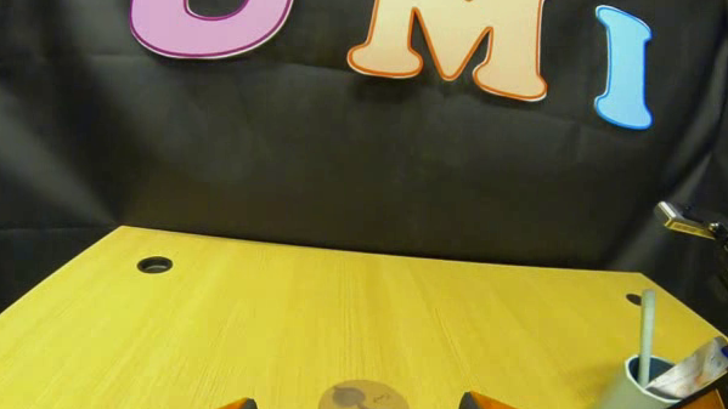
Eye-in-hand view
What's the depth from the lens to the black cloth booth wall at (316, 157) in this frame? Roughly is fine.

The camera is 62 cm from the black cloth booth wall at (316, 157).

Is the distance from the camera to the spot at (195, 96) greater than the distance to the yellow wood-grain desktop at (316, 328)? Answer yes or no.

Yes.

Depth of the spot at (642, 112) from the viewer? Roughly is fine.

Roughly 69 cm from the viewpoint.

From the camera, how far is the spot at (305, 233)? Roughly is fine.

Looks like 67 cm.

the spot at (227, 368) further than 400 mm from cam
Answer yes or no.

No.

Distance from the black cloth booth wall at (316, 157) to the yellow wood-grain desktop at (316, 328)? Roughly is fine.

The distance is about 32 cm.

